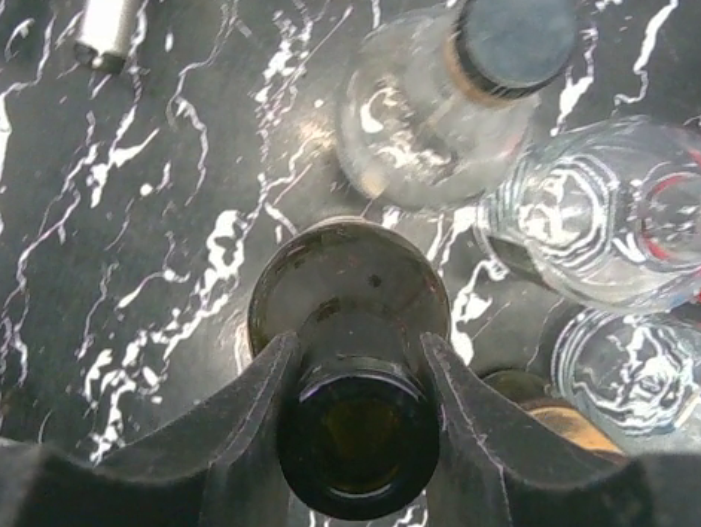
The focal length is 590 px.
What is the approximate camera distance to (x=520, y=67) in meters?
0.135

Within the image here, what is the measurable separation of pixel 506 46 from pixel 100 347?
1.144 ft

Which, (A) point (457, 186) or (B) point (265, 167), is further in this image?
(B) point (265, 167)

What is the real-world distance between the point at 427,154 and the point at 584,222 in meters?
0.078

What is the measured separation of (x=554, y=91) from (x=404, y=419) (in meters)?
0.340

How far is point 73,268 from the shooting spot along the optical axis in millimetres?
390

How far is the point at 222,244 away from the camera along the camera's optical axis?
0.391 meters

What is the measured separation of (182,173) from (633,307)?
0.921 feet

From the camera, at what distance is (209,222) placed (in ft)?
1.277

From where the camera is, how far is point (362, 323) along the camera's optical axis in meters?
0.148

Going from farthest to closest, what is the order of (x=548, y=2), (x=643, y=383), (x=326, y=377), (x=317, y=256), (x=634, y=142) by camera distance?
(x=643, y=383) → (x=634, y=142) → (x=317, y=256) → (x=548, y=2) → (x=326, y=377)

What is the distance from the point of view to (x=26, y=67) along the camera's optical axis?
0.376 metres

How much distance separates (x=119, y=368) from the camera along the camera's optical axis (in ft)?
1.305

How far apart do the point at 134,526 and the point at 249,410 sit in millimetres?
47

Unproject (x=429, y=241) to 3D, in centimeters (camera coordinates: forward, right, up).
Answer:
(39.5, 5.4, 1.4)

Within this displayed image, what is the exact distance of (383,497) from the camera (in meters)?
0.107

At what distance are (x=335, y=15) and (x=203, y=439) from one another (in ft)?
1.146

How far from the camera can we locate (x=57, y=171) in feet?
1.257

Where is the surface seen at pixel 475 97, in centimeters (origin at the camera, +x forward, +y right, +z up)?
(15.0, 3.2, 4.3)

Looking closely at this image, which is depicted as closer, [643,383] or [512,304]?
[643,383]

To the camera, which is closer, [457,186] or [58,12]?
[457,186]

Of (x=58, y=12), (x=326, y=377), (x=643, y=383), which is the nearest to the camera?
(x=326, y=377)

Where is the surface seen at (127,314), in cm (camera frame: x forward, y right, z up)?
(39.4, -14.9, -3.5)
